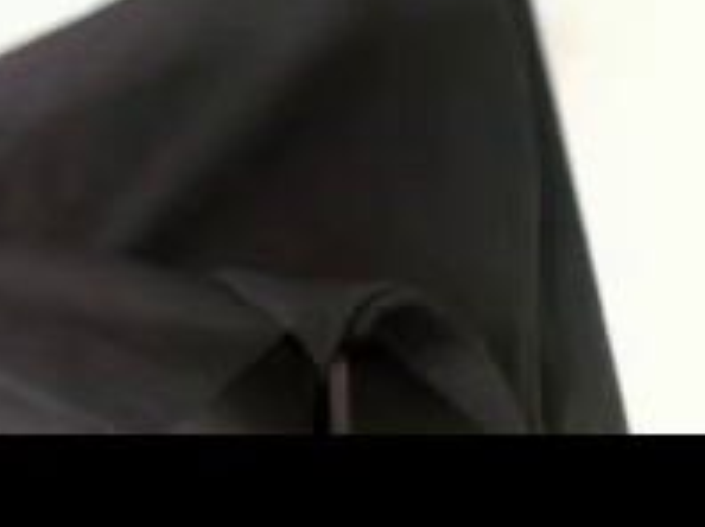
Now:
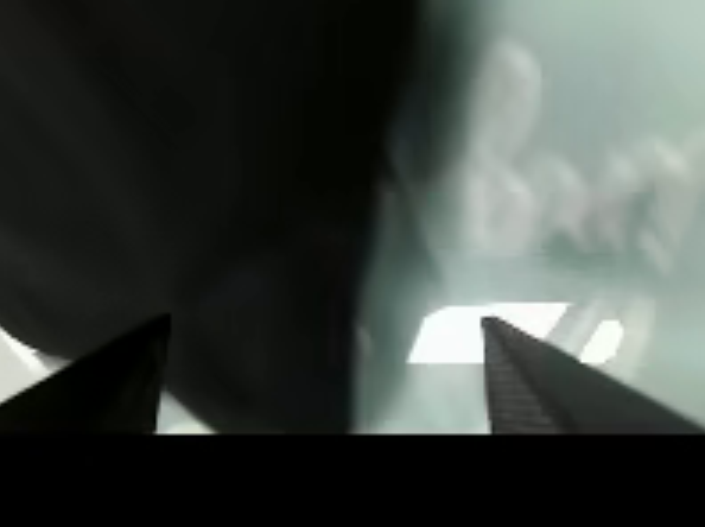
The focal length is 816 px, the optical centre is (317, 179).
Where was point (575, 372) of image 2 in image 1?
on the gripper
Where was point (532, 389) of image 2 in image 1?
on the gripper
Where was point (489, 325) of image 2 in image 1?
on the gripper
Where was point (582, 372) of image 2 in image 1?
on the gripper
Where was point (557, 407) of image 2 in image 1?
on the gripper
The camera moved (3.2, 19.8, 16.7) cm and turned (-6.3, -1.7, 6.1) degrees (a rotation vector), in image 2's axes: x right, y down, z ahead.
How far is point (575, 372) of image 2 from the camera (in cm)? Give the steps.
In image 1: it moves with the camera, so can't triangulate
Depth: about 15.8 cm
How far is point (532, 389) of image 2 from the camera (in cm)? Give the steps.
In image 1: it moves with the camera, so can't triangulate
Depth: about 16.1 cm
